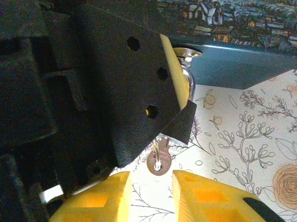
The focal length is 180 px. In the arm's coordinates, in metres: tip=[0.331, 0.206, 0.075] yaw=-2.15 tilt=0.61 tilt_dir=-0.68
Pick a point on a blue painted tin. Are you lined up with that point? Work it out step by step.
Blue painted tin: at (232, 65)
Spot straight below the gripper: (146, 165)
Offset right in the image: about 0.051 m
Offset up in the image: about 0.066 m
Image right, in the arm's axes = (cos(yaw), sin(yaw)) = (cos(-2.15), sin(-2.15)) = (-0.547, -0.837)
Image up, in the arm's axes = (-sin(yaw), cos(yaw)) = (0.837, -0.547)
Move = offset right * image right + offset up * image up = 0.051 * (-0.547, -0.837) + 0.066 * (0.837, -0.547) = (0.027, -0.079) m
New position = tip + move = (0.331, 0.206) + (0.027, -0.079) = (0.358, 0.127) m
Length of the move = sqrt(0.027^2 + (-0.079)^2) = 0.083 m
Lined up (within 0.02 m)? 0.083 >= 0.02, so no
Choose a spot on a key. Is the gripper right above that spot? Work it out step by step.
Key: at (159, 161)
Spot straight below the gripper: (146, 165)
Offset right in the image: about 0.011 m
Offset up in the image: about 0.002 m
Image right, in the arm's axes = (cos(yaw), sin(yaw)) = (cos(-2.15), sin(-2.15)) = (-0.547, -0.837)
Image up, in the arm's axes = (-sin(yaw), cos(yaw)) = (0.837, -0.547)
Move = offset right * image right + offset up * image up = 0.011 * (-0.547, -0.837) + 0.002 * (0.837, -0.547) = (-0.004, -0.010) m
New position = tip + move = (0.331, 0.206) + (-0.004, -0.010) = (0.327, 0.196) m
Length of the move = sqrt((-0.004)^2 + (-0.010)^2) = 0.011 m
Lined up (within 0.02 m)? 0.011 < 0.02, so yes
